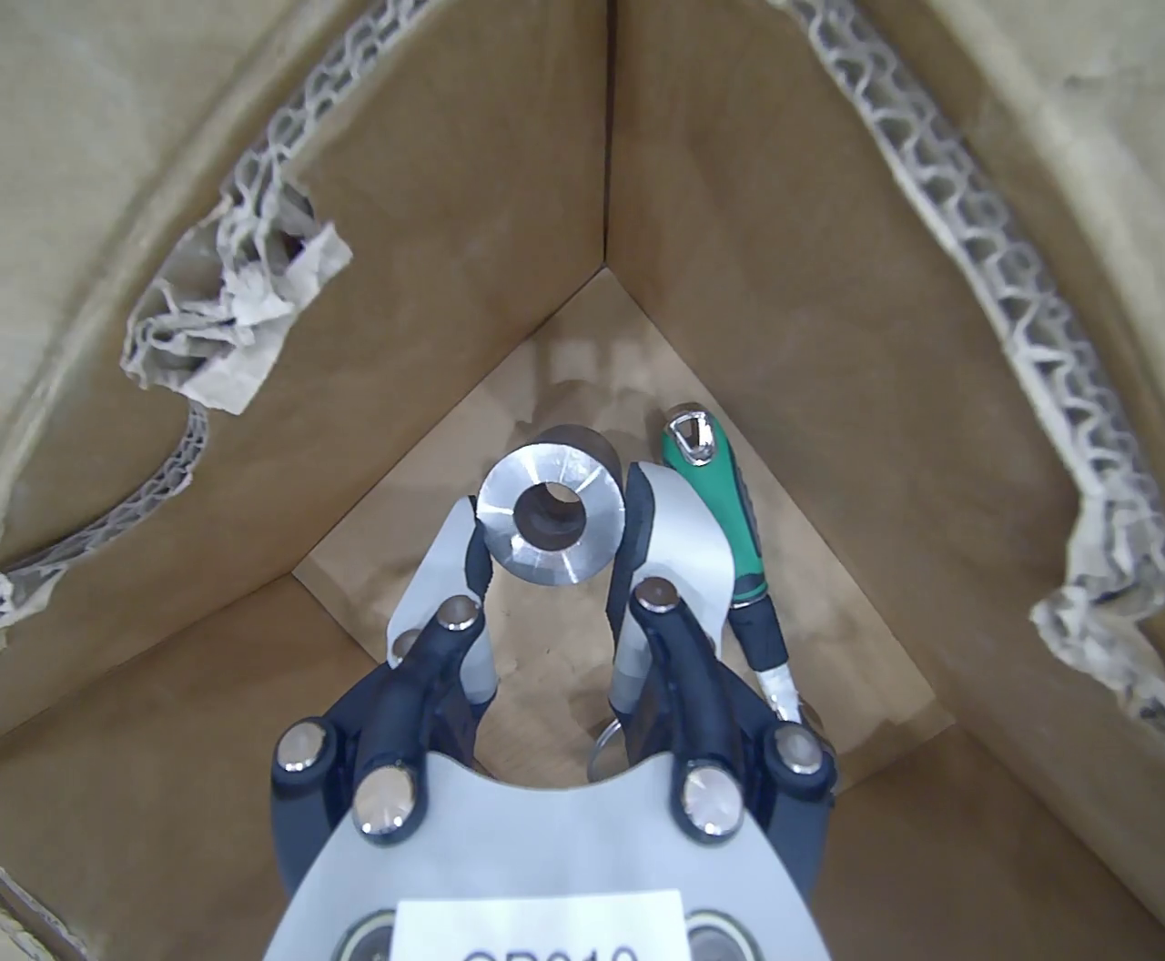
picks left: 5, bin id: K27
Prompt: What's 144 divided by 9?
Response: 16

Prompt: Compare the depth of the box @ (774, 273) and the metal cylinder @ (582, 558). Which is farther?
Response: metal cylinder

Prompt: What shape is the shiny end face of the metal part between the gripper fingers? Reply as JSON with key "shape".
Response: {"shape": "ring"}

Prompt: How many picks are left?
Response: 5 picks

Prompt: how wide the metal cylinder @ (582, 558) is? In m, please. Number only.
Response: 0.04

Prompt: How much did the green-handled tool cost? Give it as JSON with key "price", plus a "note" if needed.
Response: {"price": null, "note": "can't tell from the photo"}

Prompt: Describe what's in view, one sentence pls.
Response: A two-fingered gripper reaches into a cardboard box with its fingers either side of a hollow metal cylinder, and a green-handled tool lies to the right.

